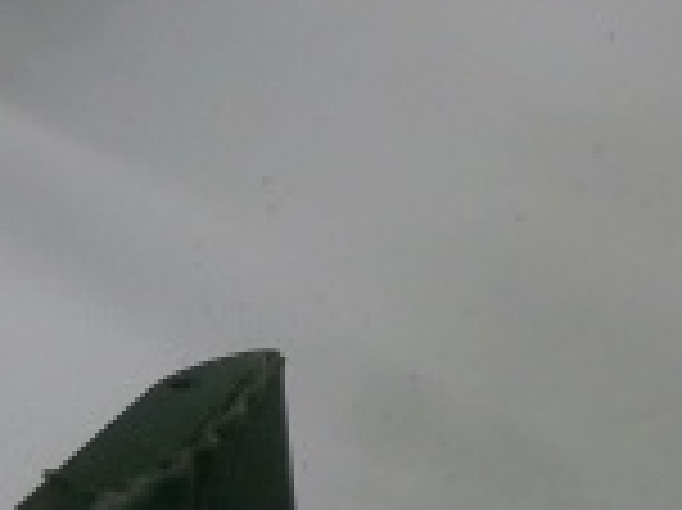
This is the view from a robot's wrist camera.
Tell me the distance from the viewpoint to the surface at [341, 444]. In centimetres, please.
12.7 cm

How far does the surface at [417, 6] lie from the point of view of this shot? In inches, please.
6.7 in

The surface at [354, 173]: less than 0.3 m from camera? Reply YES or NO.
YES

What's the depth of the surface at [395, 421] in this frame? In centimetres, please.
12.7 cm

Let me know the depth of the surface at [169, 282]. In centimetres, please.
14.8 cm

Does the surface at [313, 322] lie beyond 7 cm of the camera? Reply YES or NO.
YES

